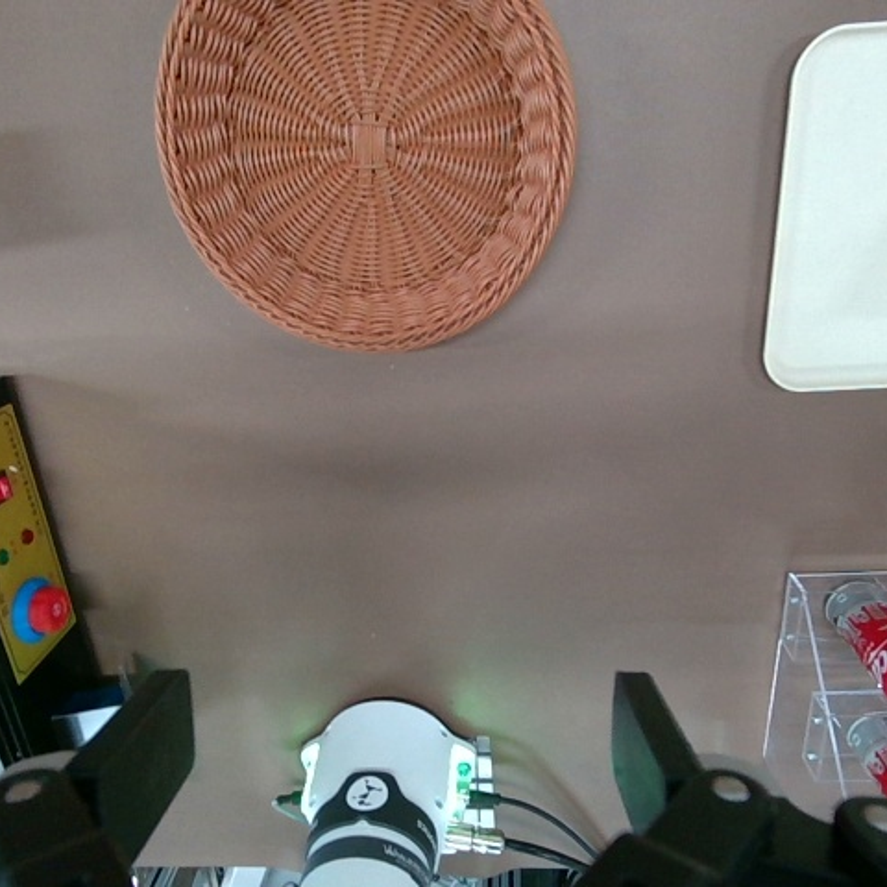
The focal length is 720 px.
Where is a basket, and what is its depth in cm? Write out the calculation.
Location: (368, 156)
Endpoints: (165, 175), (570, 175)
Apparent size = 570 - 165 = 405 px
True size: about 29.0 cm
Depth = focal length * true size / apparent size = 720 * 29.0 / 405 = 51.6 cm
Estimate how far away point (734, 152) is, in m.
0.533
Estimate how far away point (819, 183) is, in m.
0.537
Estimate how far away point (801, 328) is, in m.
0.579
